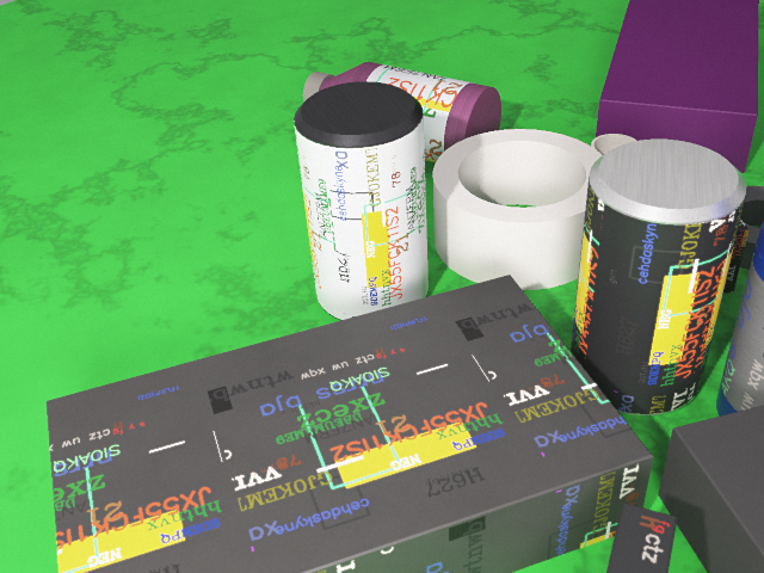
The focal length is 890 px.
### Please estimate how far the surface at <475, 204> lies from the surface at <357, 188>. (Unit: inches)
4 inches.

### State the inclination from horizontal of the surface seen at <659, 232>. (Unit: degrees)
90°.

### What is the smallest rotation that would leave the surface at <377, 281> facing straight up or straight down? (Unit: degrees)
90°.

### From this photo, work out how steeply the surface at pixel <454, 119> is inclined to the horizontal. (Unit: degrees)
55°.

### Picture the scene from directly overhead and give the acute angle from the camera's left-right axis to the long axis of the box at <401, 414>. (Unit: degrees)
20°.

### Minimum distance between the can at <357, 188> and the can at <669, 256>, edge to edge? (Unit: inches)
4 inches.

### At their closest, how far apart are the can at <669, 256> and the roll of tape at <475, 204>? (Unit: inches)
2 inches.

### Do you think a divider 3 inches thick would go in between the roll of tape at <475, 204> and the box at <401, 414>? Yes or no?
No.

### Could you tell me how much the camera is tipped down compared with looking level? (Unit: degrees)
39°.

